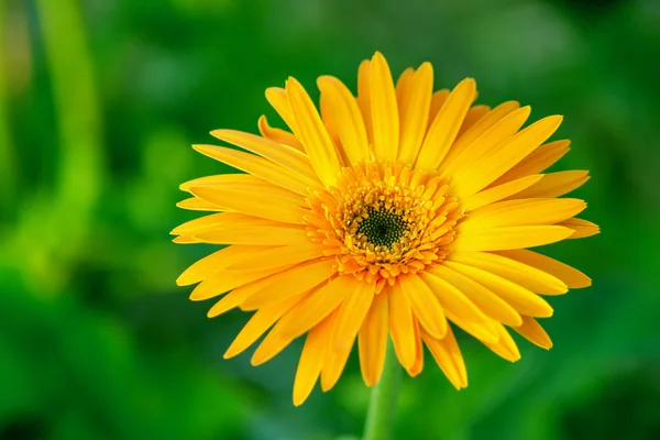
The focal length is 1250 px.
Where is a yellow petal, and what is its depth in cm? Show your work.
Position in the image: (523, 213)
Opposite edges: (461, 223), (585, 205)
Span in the image = √((585 - 461)² + (223 - 205)²) = 125 px
True span ≈ 2.8 cm
Distance from the camera = focal length × true span / span in the image = 1250 × 2.8 / 125 = 28.0 cm
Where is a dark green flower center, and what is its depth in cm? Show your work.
Position in the image: (382, 228)
Opposite edges: (360, 224), (405, 230)
Span in the image = √((405 - 360)² + (230 - 224)²) = 45 px
True span ≈ 1.2 cm
Distance from the camera = focal length × true span / span in the image = 1250 × 1.2 / 45 = 33.3 cm
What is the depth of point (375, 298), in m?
0.280
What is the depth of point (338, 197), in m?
0.315
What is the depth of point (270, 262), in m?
0.276
